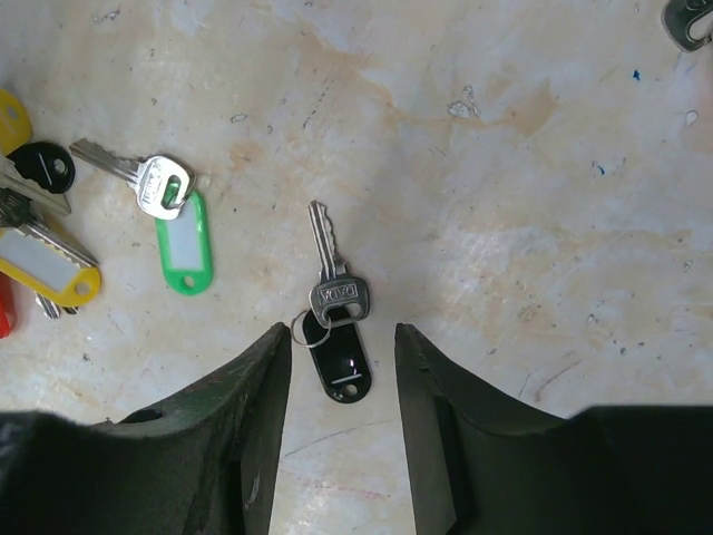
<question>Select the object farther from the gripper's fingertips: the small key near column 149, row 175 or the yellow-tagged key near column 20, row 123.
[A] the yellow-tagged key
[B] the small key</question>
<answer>[A] the yellow-tagged key</answer>
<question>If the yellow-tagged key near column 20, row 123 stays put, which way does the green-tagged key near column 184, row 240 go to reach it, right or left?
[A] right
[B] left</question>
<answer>[B] left</answer>
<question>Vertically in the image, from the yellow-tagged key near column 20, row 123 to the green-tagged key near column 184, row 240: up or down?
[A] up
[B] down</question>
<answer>[B] down</answer>
